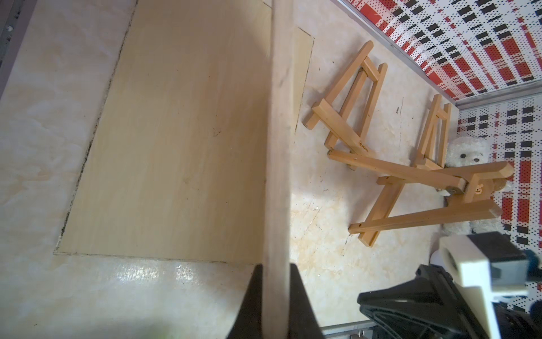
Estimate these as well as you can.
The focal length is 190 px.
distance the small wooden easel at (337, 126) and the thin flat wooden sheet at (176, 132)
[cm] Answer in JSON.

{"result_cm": 30.6}

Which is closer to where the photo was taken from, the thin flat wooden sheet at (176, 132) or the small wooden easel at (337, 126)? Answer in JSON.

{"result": "thin flat wooden sheet"}

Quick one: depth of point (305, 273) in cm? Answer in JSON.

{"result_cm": 41.5}

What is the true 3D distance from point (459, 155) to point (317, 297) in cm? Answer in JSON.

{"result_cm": 63.7}

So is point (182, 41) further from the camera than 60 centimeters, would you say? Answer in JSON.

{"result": false}

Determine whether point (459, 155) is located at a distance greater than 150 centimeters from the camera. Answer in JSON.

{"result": false}

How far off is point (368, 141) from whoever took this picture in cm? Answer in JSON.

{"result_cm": 51.0}

